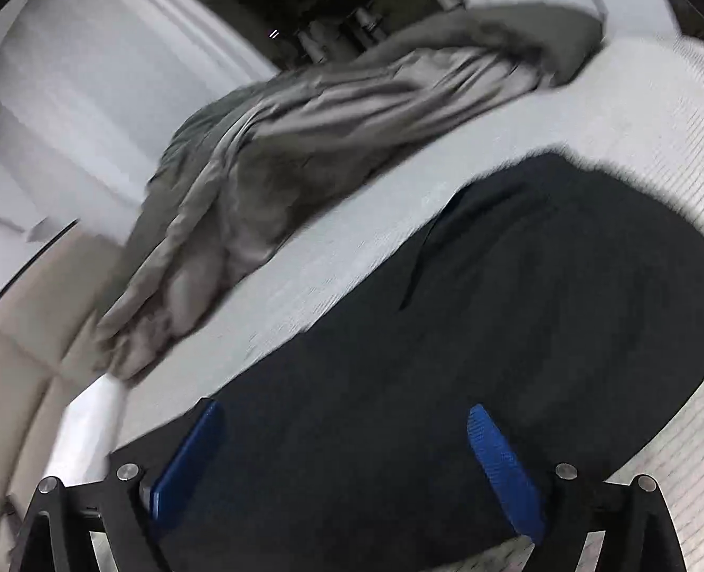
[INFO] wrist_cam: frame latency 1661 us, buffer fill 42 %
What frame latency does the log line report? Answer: The log line reports a frame latency of 1661 us.
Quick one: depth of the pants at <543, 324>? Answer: 170 millimeters
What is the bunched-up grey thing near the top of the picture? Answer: A duvet or blanket
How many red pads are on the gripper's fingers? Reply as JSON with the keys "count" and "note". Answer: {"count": 0, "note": "The gripper has two visible pads, but they are blue, not red."}
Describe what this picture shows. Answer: A gripper with dark fingers is held over a black garment spread on a white bed, with crumpled grey bedding behind it.
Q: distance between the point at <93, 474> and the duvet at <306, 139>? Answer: 970 millimeters
